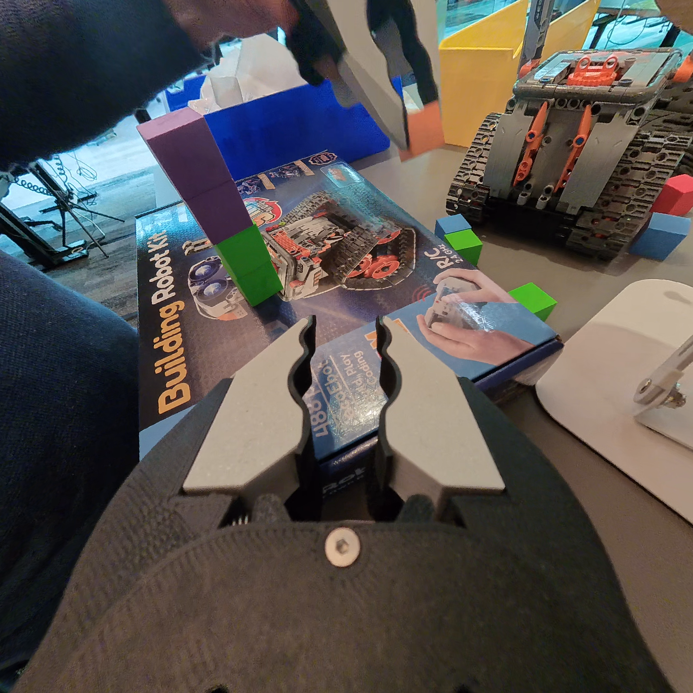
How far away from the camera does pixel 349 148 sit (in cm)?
41.6

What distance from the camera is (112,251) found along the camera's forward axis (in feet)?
7.901

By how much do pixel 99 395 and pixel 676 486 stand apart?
385 mm

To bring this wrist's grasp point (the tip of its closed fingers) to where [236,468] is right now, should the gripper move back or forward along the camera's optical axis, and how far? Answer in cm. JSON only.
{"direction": "back", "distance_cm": 8.7}

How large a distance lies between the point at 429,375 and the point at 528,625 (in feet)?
0.200

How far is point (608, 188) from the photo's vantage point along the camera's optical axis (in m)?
0.227

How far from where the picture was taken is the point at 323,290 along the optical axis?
0.642 feet

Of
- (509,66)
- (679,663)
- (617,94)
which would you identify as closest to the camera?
(679,663)

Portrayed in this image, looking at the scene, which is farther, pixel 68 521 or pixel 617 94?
pixel 68 521

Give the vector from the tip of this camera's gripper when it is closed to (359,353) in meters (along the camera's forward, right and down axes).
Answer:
(0.011, 0.007, 0.019)

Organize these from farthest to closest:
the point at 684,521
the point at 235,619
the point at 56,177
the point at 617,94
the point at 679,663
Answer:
the point at 56,177 > the point at 617,94 > the point at 684,521 > the point at 679,663 > the point at 235,619

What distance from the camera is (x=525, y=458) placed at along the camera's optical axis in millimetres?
69

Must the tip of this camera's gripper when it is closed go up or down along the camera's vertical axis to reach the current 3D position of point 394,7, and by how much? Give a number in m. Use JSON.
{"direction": "up", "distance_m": 0.201}

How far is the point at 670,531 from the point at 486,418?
159mm

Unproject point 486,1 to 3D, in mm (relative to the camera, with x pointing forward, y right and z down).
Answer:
(3079, 1481, -3649)

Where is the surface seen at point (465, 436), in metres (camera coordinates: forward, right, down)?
(0.074, 0.030, 0.023)

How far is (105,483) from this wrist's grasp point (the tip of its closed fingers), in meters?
0.255

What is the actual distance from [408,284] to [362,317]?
1.51 inches

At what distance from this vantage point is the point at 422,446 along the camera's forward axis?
0.071m

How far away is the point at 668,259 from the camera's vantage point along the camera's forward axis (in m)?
0.248

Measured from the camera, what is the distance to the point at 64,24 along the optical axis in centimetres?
20.2

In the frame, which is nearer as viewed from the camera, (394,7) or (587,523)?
(587,523)

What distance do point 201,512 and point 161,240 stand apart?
0.280 metres

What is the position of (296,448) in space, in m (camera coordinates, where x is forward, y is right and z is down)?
(0.070, -0.012, 0.025)

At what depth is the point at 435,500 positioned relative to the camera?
64 mm

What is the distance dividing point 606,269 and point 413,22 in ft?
0.780
